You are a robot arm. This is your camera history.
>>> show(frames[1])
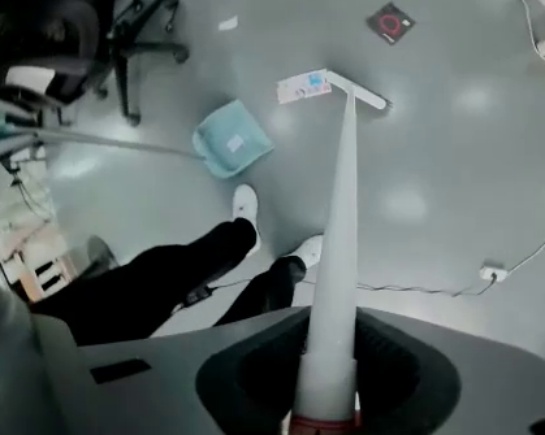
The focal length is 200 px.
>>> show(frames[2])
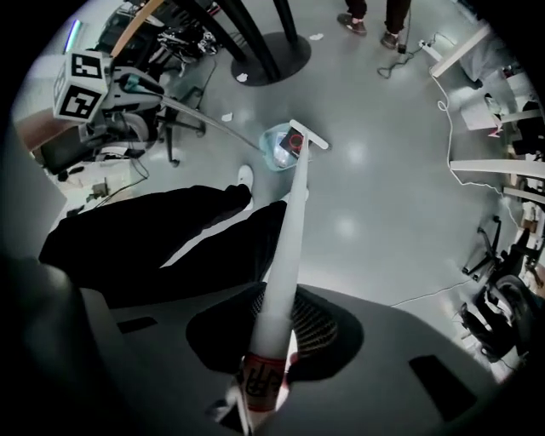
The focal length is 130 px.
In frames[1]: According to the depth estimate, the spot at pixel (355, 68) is five hundred seventy-six millimetres from the camera.
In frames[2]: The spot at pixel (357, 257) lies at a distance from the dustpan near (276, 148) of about eight hundred fifty-eight millimetres.
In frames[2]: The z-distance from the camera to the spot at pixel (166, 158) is one thousand six millimetres.
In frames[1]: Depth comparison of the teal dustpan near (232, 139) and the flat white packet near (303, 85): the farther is the teal dustpan.
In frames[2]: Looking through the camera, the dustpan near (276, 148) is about six hundred ninety-six millimetres away.
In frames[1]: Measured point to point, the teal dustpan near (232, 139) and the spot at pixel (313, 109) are three hundred forty-eight millimetres apart.
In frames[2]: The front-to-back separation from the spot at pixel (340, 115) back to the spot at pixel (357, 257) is one hundred ninety-three millimetres.
